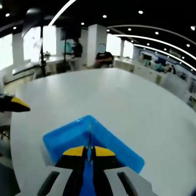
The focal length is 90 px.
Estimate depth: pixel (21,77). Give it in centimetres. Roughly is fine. 261 centimetres
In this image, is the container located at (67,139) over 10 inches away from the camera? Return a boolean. false
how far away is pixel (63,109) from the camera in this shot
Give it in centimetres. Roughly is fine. 29 centimetres
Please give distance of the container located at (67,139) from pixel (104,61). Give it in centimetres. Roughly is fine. 228 centimetres
